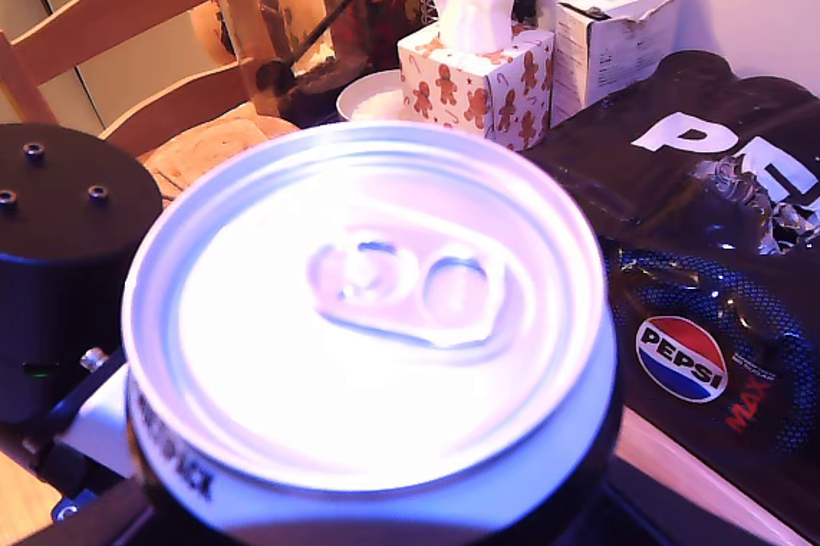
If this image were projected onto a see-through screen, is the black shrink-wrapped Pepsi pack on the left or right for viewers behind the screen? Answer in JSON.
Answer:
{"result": "left"}
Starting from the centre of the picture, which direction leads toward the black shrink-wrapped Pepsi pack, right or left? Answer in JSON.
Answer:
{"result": "right"}
